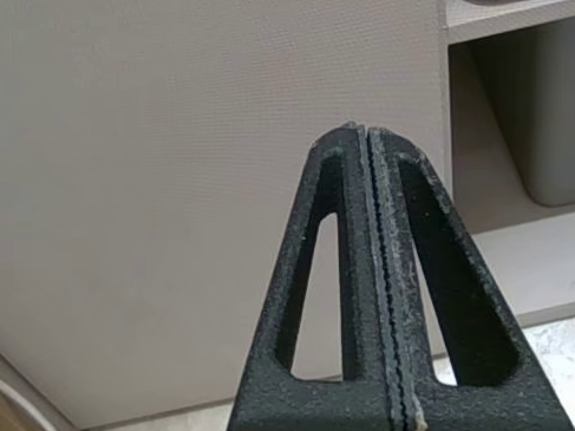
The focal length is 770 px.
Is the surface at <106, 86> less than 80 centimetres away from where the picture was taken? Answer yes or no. Yes.
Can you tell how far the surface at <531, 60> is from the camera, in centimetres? 68.1 centimetres.
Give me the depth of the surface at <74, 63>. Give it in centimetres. 42.3 centimetres.
